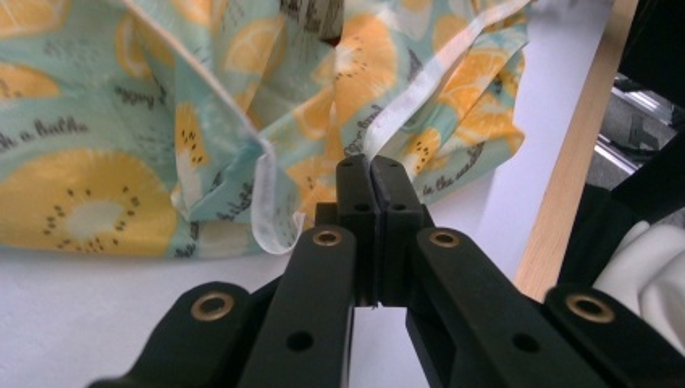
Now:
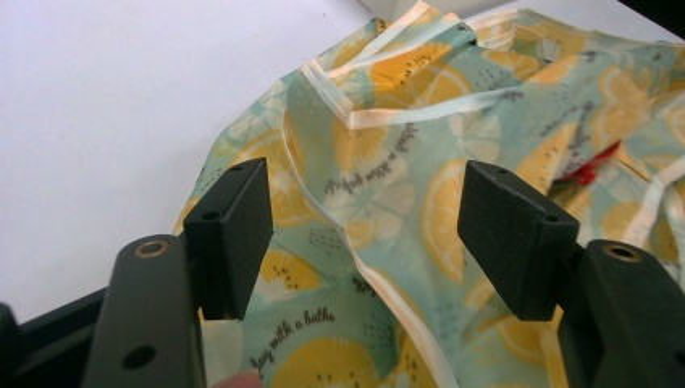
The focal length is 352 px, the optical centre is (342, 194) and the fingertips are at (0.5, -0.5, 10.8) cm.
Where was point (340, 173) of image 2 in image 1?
out of view
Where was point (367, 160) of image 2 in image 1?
out of view
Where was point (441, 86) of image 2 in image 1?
out of view
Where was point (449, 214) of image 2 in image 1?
out of view
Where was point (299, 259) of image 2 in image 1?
[24, 68]
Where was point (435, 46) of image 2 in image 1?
out of view
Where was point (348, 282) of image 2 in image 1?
[106, 90]
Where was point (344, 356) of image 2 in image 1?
[110, 169]
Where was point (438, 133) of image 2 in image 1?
out of view
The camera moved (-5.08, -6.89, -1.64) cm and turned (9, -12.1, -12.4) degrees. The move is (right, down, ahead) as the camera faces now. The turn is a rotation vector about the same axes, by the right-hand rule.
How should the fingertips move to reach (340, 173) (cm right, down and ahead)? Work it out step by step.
Same point in image 1: out of view, so can't triangulate
Depth: about 15.7 cm
Right of the camera = (x - centre x) * depth / focal length = (340 - 342) * 15.7 / 352 = -0.1 cm
Down from the camera = (y - centre y) * depth / focal length = (173 - 194) * 15.7 / 352 = -0.9 cm
From the fingertips = (right, down, depth) - fingertips = (-0.1, -0.9, 15.7) - (0.5, -0.5, 10.8) = (-0.6, -0.4, 4.9) cm
If I closed now, would that point be between the fingertips? no
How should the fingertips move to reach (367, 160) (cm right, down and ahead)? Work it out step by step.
Same point in image 1: out of view, so can't triangulate
Depth: about 15.7 cm
Right of the camera = (x - centre x) * depth / focal length = (367 - 342) * 15.7 / 352 = 1.1 cm
Down from the camera = (y - centre y) * depth / focal length = (160 - 194) * 15.7 / 352 = -1.5 cm
From the fingertips = (right, down, depth) - fingertips = (1.1, -1.5, 15.7) - (0.5, -0.5, 10.8) = (0.6, -1.0, 4.9) cm
If I closed now, would that point be between the fingertips? no
